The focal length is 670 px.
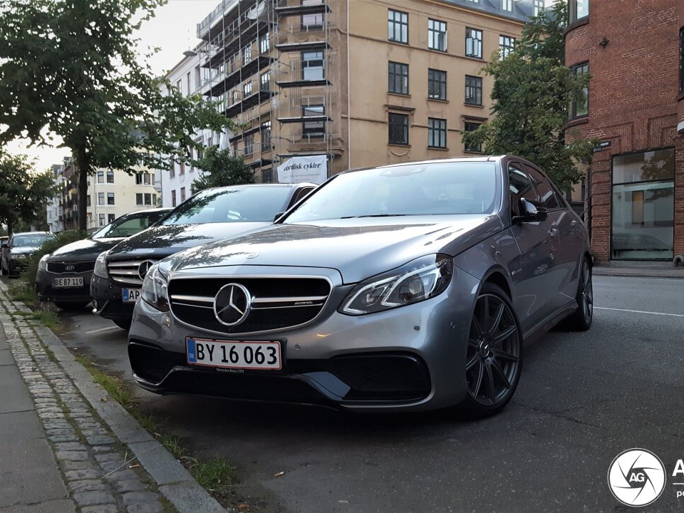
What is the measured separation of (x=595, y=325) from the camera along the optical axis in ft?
22.1

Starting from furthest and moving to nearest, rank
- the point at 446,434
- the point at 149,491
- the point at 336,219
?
1. the point at 336,219
2. the point at 446,434
3. the point at 149,491

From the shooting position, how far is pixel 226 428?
374 centimetres

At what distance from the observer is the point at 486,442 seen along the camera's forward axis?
3.26m

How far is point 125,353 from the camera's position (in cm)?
641

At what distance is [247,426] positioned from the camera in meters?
3.76

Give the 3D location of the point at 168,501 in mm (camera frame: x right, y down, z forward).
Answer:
(-698, 990, 2744)

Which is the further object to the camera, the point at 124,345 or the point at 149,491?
the point at 124,345

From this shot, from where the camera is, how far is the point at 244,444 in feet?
11.4

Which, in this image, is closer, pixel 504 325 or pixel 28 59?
pixel 504 325

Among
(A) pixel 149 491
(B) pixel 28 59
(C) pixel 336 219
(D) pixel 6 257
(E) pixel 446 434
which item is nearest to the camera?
(A) pixel 149 491

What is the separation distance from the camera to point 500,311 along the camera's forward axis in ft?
12.1

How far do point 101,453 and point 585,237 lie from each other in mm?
4746

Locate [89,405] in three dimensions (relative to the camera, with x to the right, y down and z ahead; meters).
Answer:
(-1.57, 0.93, 4.27)

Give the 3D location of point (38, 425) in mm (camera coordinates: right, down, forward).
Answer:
(-1719, 957, 3900)

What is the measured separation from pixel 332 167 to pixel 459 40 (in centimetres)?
1196

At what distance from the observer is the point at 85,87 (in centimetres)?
1427

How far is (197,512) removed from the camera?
2620mm

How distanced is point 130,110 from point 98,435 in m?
12.8

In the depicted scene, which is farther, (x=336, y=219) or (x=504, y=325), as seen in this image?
(x=336, y=219)

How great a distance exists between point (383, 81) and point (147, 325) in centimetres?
3735

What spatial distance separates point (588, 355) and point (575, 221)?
1462 mm

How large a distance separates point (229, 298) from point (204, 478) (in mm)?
855
